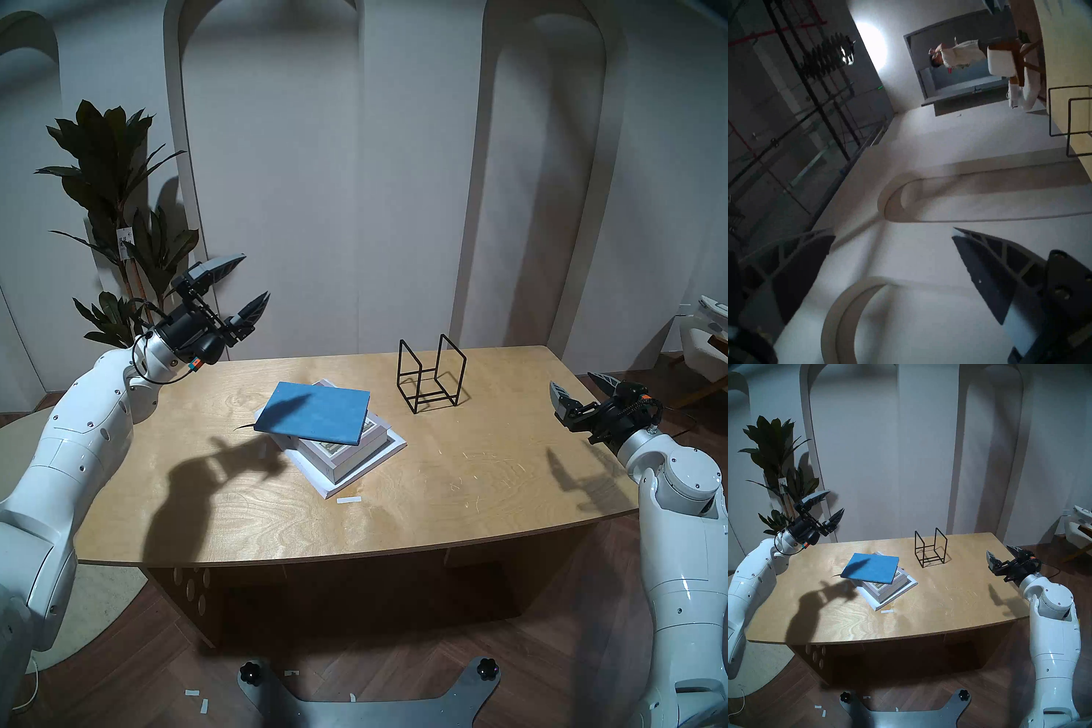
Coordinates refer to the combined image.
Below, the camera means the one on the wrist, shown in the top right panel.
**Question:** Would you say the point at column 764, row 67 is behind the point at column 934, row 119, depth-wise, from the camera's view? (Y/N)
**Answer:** N

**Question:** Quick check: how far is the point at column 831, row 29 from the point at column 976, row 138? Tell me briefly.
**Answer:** It's about 16 feet.

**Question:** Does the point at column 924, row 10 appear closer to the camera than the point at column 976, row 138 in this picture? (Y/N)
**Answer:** N

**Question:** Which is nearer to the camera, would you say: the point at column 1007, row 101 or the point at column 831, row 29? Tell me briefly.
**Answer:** The point at column 1007, row 101, by the look of it.

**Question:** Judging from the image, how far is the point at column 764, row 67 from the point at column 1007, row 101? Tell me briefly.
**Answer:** 14 feet

